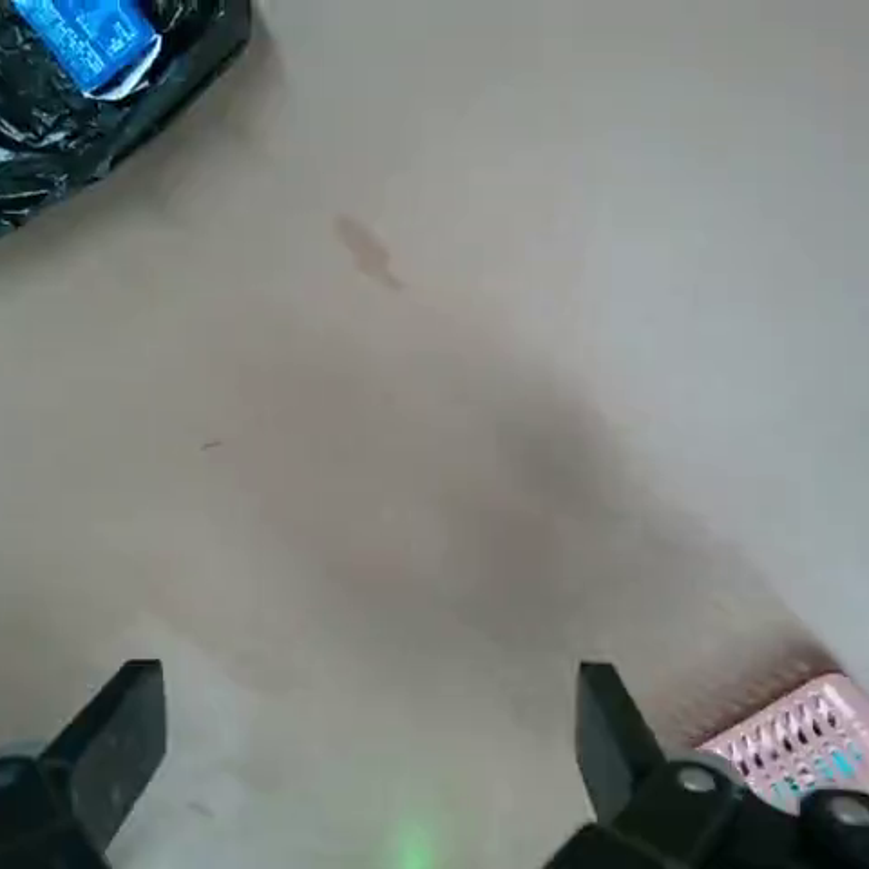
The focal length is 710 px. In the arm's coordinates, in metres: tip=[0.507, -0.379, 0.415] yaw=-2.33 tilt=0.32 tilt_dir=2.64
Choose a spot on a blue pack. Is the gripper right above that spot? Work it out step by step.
Blue pack: at (102, 40)
Where the gripper would land: (362, 282)
Error right in the image ≈ -0.145 m
Error up in the image ≈ 0.157 m
Image right, in the arm's axes = (cos(yaw), sin(yaw)) = (cos(-2.33), sin(-2.33)) = (-0.688, -0.725)
Image up, in the arm's axes = (-sin(yaw), cos(yaw)) = (0.725, -0.688)
Move = error right × image right + error up × image up = -0.145 × (-0.688, -0.725) + 0.157 × (0.725, -0.688) = (0.214, -0.003) m
Goal = tip + move = (0.507, -0.379) + (0.214, -0.003) = (0.721, -0.382) m
Distance to move = √(0.214² + (-0.003)²) = 0.214 m
Lined up (within 0.02 m)? 0.214 ≥ 0.02, so no
